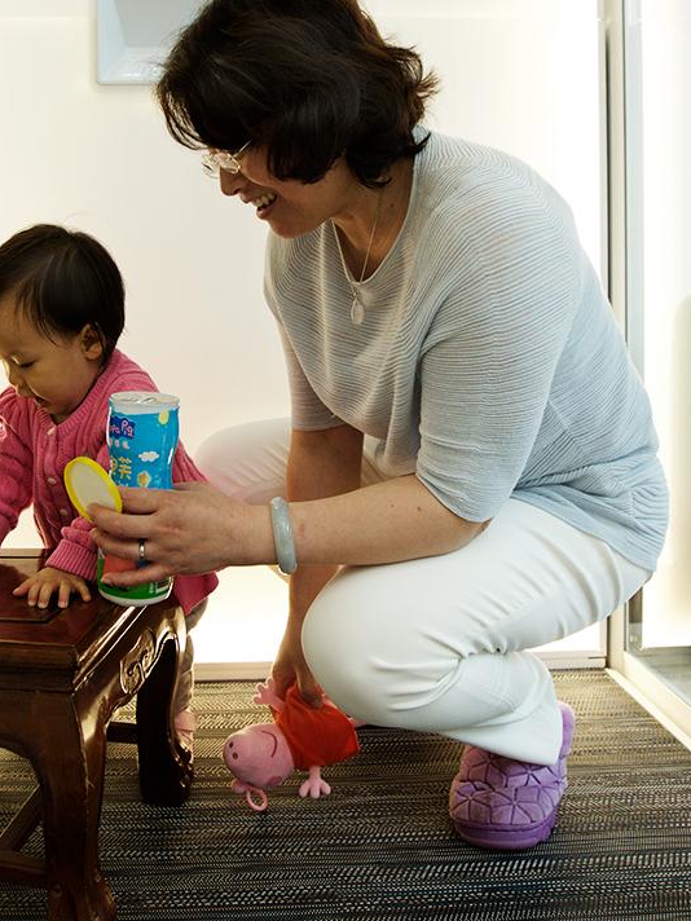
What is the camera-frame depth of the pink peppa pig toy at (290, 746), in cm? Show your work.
Edges: (324, 699), (254, 811)
Actual span parallel to the image plane ≈ 18.7 cm
Apparent span = √((324 - 254)² + (811 - 699)²) = 132 px
Focal length ≈ 1150 px
Depth = focal length · actual span / apparent span = 1150 · 18.7 / 132 = 162.9 cm
